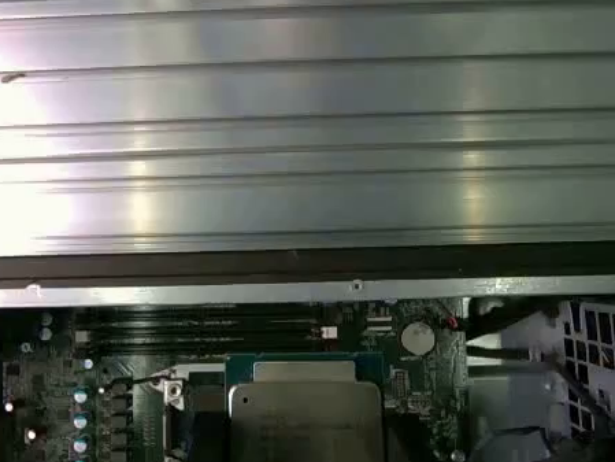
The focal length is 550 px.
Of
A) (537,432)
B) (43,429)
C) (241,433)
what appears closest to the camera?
(241,433)

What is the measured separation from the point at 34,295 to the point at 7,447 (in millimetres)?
196

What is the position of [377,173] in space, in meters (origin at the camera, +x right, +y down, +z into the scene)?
(0.047, -0.040, 0.375)

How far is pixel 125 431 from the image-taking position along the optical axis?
326 millimetres

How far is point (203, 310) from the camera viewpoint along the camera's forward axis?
0.335 m

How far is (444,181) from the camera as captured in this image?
0.377 meters

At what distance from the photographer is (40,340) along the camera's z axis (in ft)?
1.081

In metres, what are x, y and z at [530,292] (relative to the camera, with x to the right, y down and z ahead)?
(0.078, 0.021, 0.197)

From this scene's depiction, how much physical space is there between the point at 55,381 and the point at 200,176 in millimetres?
160

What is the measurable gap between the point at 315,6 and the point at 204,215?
0.167 m

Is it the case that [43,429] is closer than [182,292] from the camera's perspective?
No

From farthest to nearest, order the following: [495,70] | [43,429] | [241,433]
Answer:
[495,70] → [43,429] → [241,433]

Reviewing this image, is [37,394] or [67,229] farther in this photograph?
[67,229]

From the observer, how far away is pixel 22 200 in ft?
1.190

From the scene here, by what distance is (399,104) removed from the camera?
377 millimetres

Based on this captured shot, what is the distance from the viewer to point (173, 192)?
0.368 metres

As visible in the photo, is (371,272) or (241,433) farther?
(371,272)

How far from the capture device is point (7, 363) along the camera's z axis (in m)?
0.327

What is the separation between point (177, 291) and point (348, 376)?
6.9 cm

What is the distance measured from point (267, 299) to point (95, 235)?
21.8cm

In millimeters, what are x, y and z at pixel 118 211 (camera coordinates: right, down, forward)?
(-130, -13, 365)

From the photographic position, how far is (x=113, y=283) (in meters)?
0.188

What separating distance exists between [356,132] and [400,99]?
0.038 m
